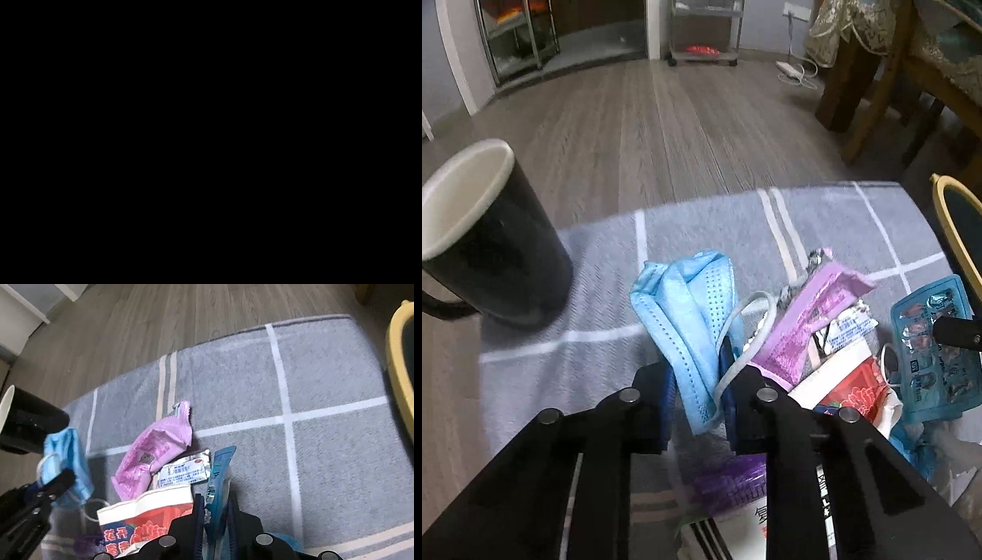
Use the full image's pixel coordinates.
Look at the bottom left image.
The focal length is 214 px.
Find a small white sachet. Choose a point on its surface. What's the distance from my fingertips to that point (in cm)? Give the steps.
Where the fingertips would meet: pixel (218, 505), depth ~ 12.9 cm
Small white sachet: pixel (185, 473), depth ~ 19.1 cm
Forward = object depth - fingertip depth = 19.1 - 12.9 = 6.2 cm
Right of the fingertips ~ -2.9 cm
Down from the fingertips ~ -1.2 cm
Distance = sqrt(forward**2 + right**2 + down**2) = sqrt(6.2**2 + (-2.9)**2 + (-1.2)**2) = 6.9 cm
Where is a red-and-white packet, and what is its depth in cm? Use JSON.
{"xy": [147, 517], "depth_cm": 17.5}
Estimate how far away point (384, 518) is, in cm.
13.1
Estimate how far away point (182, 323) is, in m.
0.589
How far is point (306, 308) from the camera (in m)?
0.474
